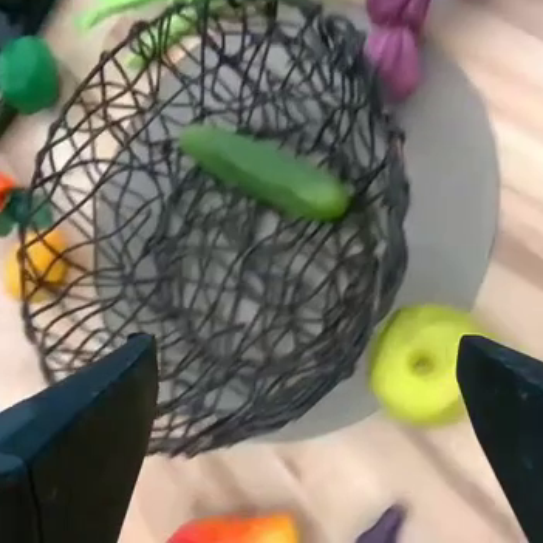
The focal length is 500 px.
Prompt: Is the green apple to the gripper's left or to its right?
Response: Right

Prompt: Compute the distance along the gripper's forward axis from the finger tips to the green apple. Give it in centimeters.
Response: Approximately 15.7 centimeters

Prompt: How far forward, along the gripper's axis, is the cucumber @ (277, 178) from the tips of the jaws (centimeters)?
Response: Approximately 28.0 centimeters

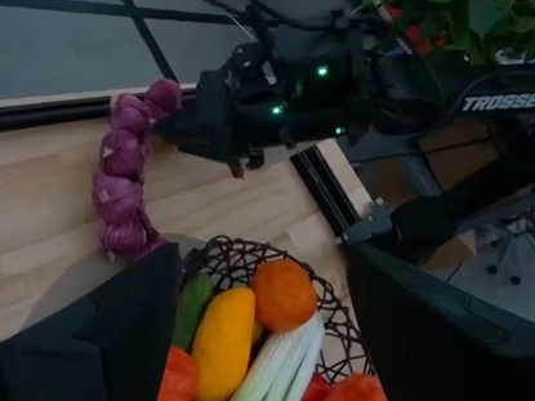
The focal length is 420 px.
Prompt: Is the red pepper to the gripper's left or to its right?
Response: Right

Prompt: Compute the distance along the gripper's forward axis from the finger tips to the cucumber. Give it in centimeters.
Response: Approximately 27.8 centimeters

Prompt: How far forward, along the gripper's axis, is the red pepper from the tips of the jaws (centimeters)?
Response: Approximately 24.1 centimeters

